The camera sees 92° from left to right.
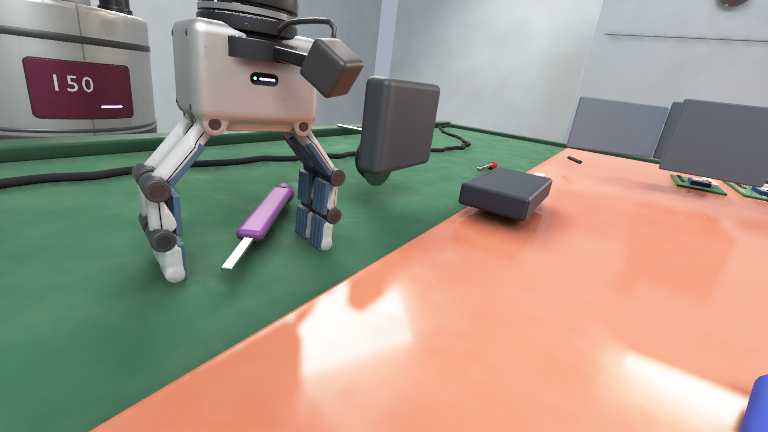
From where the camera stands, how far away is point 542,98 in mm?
2578

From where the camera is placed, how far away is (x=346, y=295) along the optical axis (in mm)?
242

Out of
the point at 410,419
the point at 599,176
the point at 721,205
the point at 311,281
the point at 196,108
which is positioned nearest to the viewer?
the point at 410,419

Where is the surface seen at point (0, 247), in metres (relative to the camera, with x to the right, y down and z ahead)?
(-0.278, 0.023, 0.270)

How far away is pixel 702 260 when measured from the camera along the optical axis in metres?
0.39

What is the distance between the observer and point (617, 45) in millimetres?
1285

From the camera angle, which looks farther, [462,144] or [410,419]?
[462,144]

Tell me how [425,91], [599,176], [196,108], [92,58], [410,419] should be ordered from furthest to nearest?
[599,176]
[92,58]
[425,91]
[196,108]
[410,419]

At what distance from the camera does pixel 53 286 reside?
0.770 ft

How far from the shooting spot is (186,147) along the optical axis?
23.4 cm

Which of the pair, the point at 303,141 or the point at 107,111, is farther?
the point at 107,111

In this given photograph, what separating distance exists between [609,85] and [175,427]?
1570 mm

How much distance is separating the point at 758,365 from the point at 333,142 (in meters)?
0.77

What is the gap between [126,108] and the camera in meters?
0.68

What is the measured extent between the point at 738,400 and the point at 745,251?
13.22 inches

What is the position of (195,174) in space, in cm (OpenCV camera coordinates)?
(-25.0, -5.5, 49.5)

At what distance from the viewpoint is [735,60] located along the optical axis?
1.14 m

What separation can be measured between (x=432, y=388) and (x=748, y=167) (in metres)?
0.71

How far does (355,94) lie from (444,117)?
0.87 meters

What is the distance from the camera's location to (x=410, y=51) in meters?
3.01

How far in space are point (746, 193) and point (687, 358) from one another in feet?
2.65

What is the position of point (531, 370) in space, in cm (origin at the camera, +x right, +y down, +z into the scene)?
(7.8, 8.1, 19.6)

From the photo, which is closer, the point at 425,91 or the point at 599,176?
the point at 425,91
